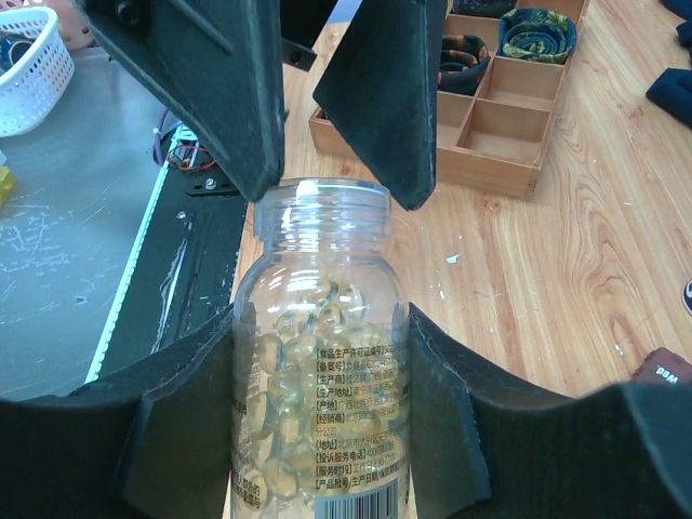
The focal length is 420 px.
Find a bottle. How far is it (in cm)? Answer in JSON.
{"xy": [320, 449], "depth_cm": 9.5}
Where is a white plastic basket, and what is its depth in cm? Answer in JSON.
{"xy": [35, 83], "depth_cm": 60.1}
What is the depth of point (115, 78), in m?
0.682
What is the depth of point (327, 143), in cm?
51.0
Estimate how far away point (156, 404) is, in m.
0.069
